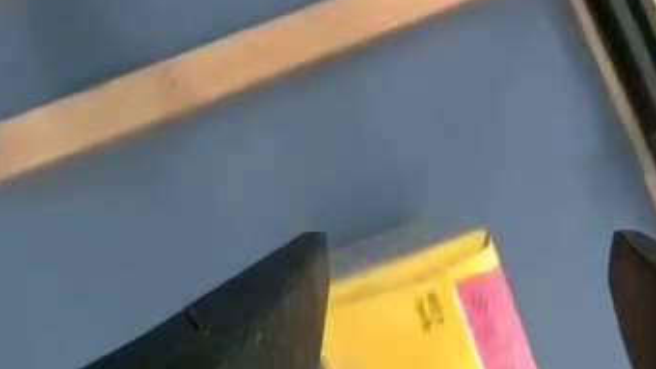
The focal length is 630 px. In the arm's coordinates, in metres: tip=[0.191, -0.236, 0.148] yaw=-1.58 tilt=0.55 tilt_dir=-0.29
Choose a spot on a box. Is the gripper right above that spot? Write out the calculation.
Box: pixel (425, 352)
Spot straight below the gripper: (383, 265)
Gap right in the image ~ -0.004 m
Gap up in the image ~ -0.019 m
Image right, in the arm's axes = (cos(yaw), sin(yaw)) = (cos(-1.58), sin(-1.58)) = (-0.009, -1.000)
Image up, in the arm's axes = (-sin(yaw), cos(yaw)) = (1.000, -0.009)
Move = gap right * image right + gap up * image up = -0.004 * (-0.009, -1.000) + (-0.019) * (1.000, -0.009) = (-0.019, 0.004) m
Target = tip + move = (0.191, -0.236) + (-0.019, 0.004) = (0.172, -0.232) m
Length of the move = sqrt((-0.019)**2 + 0.004**2) = 0.019 m
Lined up (within 0.02 m)? 0.019 < 0.02, so yes
